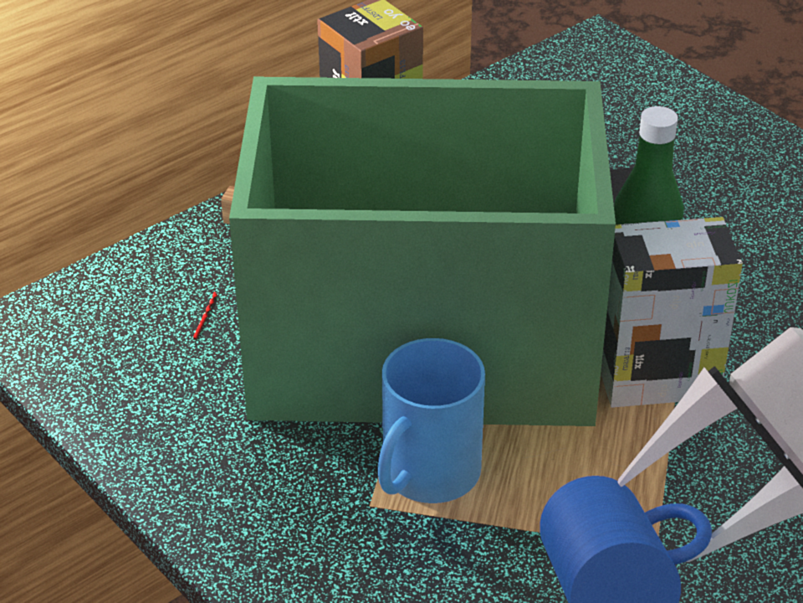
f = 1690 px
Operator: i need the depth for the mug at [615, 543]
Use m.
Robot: roughly 1.09 m
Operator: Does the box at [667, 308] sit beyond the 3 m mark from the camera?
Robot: no
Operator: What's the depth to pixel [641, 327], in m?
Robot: roughly 1.41 m
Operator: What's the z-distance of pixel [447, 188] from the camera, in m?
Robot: roughly 1.52 m
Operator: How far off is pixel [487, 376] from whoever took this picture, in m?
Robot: roughly 1.42 m
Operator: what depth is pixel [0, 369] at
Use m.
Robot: roughly 1.51 m
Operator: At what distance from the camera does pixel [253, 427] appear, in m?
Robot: roughly 1.45 m
